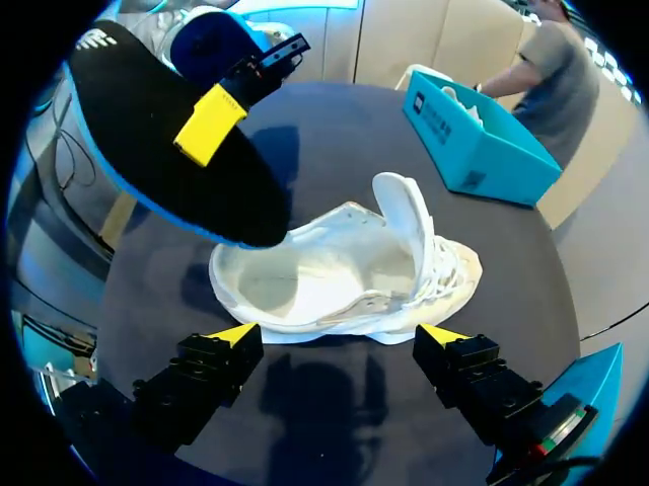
Q1. Roughly how far is the black underside at 171,152 from the point at 208,322 in the actual scene? In cm, please.
A1. 21.6

Q2. the depth at the black underside at 171,152? In cm, please.
A2. 6.4

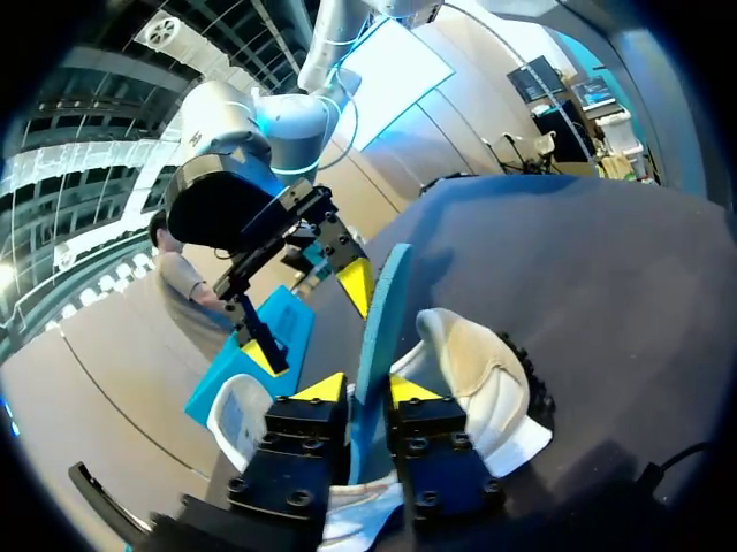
Q3. Roughly how far is the insole at 381,311 from the point at 451,230 in the actual scene? In cm, please.
A3. 43.5

Q4. the depth at the point at 308,296? In cm, please.
A4. 99.4

